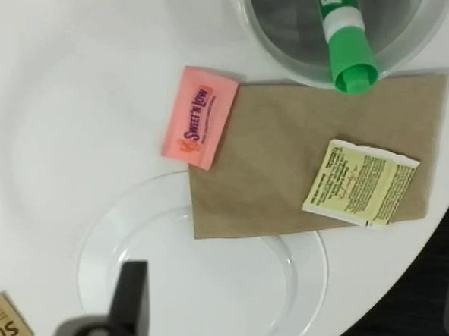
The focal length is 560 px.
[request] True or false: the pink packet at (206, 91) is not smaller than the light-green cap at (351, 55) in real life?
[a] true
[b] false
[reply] a
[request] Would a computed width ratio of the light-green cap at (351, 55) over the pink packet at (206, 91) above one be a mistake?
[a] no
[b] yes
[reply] b
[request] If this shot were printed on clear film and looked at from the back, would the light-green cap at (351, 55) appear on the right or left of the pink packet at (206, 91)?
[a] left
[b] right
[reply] a
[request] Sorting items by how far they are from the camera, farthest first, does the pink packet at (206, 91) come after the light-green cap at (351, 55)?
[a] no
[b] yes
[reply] a
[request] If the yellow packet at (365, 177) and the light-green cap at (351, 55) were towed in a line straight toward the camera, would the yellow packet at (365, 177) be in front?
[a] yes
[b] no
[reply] b
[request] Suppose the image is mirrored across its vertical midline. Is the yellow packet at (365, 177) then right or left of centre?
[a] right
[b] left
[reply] b
